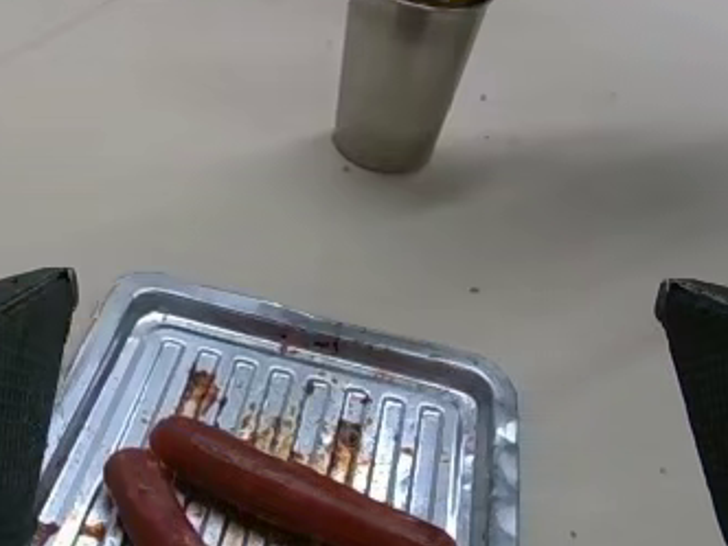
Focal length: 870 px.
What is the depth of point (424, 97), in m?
0.370
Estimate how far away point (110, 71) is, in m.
0.427
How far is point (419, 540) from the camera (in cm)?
22.4
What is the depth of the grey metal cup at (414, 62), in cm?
36.7
